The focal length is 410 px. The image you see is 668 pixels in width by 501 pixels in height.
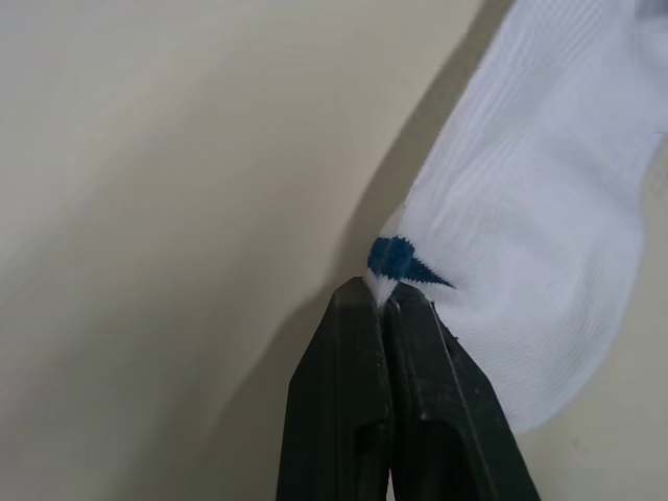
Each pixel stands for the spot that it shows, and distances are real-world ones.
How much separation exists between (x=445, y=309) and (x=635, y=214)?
7.8 cm

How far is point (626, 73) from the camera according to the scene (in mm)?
129

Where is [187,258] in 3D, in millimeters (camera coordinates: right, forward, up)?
(-38, 104, -2)

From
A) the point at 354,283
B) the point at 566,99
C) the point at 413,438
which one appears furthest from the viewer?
the point at 566,99

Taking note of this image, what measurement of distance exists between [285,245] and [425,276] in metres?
0.04

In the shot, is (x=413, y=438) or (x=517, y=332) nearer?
(x=413, y=438)

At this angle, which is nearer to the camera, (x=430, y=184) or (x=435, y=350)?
(x=435, y=350)

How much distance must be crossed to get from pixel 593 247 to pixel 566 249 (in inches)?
0.44

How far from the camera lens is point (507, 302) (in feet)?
0.33

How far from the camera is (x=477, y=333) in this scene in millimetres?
97

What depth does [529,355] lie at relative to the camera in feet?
0.33

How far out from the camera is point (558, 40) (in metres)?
0.11

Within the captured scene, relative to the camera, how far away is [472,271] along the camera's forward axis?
97 mm

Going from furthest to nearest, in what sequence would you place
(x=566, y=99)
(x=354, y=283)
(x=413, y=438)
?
(x=566, y=99) > (x=354, y=283) > (x=413, y=438)

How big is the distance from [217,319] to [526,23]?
111 mm

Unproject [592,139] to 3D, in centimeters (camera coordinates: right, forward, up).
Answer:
(7.7, 12.2, 3.3)

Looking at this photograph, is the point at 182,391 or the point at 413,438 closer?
the point at 413,438

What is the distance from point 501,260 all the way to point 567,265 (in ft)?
0.08

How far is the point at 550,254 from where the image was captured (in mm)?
108

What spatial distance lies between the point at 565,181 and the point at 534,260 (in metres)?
0.03

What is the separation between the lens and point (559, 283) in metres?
0.11

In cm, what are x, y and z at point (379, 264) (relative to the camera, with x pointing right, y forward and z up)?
(0.9, 8.8, -0.3)

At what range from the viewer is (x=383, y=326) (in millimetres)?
74
